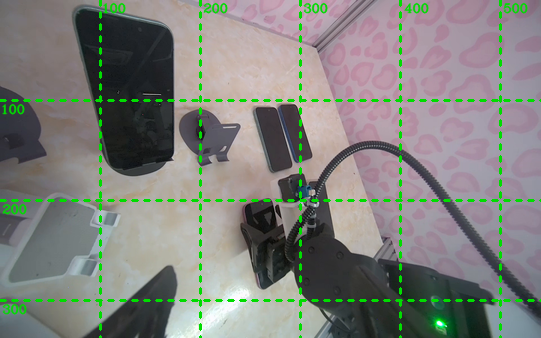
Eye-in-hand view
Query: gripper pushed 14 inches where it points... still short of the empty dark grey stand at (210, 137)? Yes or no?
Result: No
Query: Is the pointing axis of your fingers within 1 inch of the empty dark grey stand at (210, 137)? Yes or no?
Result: No
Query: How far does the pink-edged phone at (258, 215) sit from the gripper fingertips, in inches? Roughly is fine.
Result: 11 inches
